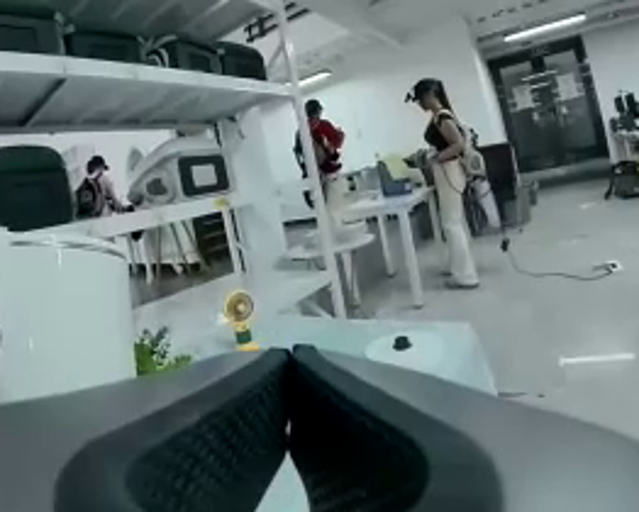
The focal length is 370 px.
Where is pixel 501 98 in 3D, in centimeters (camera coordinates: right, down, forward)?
(279.8, -226.4, 493.1)

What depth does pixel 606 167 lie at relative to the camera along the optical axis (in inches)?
184.89

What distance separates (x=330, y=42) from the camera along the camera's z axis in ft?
13.645

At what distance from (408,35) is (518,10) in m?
1.817

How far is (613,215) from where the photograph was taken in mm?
3332

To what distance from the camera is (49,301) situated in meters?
0.210

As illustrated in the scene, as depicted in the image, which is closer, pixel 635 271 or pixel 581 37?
pixel 635 271

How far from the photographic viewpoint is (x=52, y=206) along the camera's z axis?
89.7cm

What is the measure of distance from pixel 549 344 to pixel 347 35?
13.342 feet

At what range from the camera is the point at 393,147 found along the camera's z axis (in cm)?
496.8

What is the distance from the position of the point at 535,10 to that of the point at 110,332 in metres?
6.322

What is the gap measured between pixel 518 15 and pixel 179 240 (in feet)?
18.474

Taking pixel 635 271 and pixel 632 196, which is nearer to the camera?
pixel 635 271

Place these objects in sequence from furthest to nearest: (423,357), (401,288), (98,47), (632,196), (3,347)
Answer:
(632,196) → (401,288) → (98,47) → (423,357) → (3,347)

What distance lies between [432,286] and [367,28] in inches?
118.57

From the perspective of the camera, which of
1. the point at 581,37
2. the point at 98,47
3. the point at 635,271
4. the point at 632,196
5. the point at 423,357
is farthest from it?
the point at 581,37

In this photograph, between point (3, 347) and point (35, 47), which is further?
point (35, 47)

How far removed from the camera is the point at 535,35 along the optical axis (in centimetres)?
440.8

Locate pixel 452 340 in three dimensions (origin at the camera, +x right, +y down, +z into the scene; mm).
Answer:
(286, 188, 798)

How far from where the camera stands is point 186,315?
136.5 cm

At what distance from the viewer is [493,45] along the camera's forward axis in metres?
4.699

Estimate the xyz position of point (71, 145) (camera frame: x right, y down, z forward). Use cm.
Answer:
(-370.6, -150.7, 465.9)

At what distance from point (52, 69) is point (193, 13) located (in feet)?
2.946
